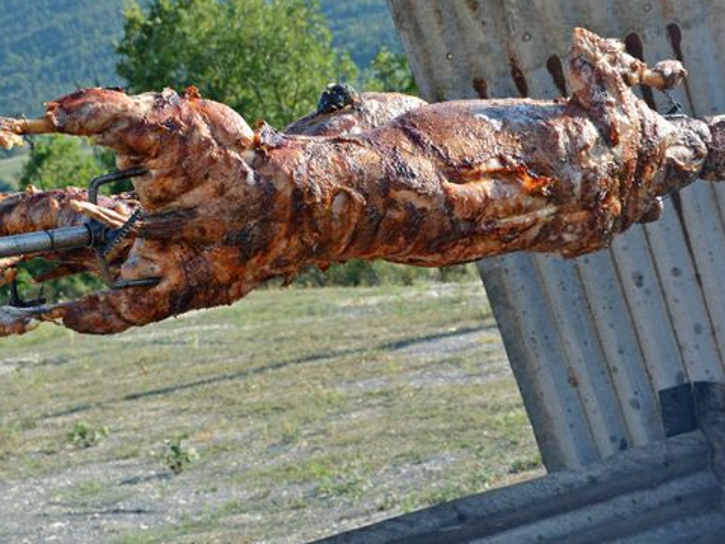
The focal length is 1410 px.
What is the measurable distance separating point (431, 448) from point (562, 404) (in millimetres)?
3072

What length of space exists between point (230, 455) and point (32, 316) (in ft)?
22.4

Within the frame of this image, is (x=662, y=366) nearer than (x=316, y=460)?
Yes

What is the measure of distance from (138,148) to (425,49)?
9.47 ft

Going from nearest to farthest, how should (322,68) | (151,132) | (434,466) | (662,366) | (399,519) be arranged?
(151,132)
(399,519)
(662,366)
(434,466)
(322,68)

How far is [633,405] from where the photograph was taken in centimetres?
603

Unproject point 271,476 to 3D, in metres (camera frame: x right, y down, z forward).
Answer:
(-0.59, 1.32, 9.15)

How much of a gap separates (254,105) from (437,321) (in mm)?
39930

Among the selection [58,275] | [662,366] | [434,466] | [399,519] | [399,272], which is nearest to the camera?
[58,275]

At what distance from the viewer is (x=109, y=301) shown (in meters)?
3.32

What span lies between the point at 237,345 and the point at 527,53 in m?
9.93

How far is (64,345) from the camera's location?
18.0 m

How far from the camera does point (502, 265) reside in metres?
6.08

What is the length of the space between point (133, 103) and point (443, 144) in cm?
100

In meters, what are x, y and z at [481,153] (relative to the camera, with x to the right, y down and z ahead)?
(0.33, -0.33, 3.97)

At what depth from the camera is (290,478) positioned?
356 inches

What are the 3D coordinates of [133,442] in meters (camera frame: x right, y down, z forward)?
(-1.76, 1.31, 10.91)

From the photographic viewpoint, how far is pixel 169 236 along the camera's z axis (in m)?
3.37

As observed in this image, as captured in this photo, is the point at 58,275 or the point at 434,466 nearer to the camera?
the point at 58,275

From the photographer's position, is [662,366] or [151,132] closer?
[151,132]

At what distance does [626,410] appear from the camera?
608 cm

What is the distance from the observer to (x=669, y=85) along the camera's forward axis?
4666 mm

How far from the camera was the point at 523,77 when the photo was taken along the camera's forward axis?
585cm
